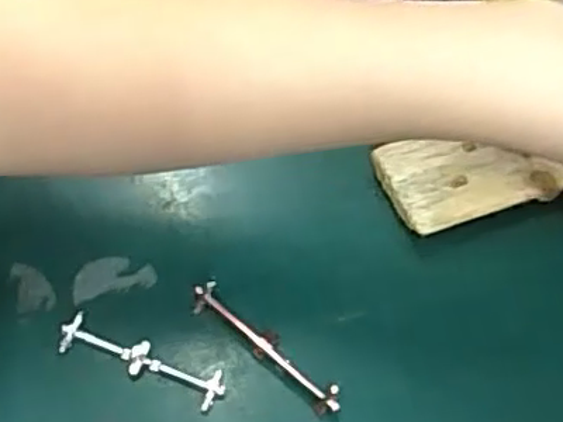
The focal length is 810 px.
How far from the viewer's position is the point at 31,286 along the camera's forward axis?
0.354 metres

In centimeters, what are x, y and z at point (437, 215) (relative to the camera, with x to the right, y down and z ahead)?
(6.5, 0.1, 36.6)

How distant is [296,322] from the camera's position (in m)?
0.354

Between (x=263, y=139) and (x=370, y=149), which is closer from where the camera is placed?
(x=263, y=139)

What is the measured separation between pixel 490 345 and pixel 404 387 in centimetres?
4.0

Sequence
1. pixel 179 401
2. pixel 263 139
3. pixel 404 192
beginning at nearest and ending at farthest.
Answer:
1. pixel 263 139
2. pixel 179 401
3. pixel 404 192

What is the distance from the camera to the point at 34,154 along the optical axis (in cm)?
29.1

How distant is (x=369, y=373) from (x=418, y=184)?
87 mm

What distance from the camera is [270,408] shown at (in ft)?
1.084

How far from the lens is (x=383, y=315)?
356 millimetres

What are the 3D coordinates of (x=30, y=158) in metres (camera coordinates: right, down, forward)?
(-0.094, -0.019, 0.294)

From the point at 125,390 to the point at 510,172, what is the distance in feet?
0.635

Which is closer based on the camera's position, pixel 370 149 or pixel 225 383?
pixel 225 383

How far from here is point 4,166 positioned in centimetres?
29.8

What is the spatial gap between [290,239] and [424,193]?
6.2 centimetres

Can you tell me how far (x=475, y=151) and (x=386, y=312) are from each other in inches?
3.44

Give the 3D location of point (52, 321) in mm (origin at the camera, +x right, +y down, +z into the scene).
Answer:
(-99, 48, 347)

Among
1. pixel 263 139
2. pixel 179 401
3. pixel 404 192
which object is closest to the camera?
pixel 263 139

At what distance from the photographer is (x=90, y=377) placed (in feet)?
1.094

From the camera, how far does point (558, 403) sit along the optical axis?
0.338 m

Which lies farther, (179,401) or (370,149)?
(370,149)

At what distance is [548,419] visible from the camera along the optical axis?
33.4cm

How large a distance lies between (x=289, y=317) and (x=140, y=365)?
0.067 m
